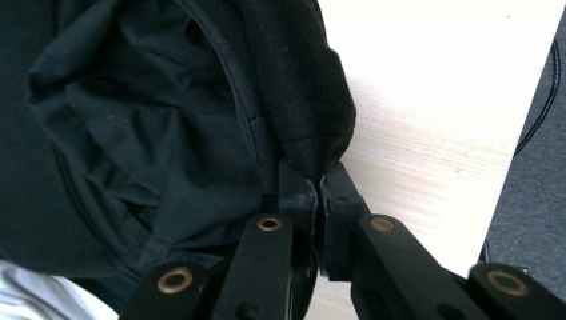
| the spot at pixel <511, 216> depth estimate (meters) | 0.692 |
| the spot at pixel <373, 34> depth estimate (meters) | 0.198 |
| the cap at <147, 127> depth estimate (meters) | 0.212 |
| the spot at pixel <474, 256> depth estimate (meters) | 0.187 |
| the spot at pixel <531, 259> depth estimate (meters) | 0.685 |
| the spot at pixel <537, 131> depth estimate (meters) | 0.673 |
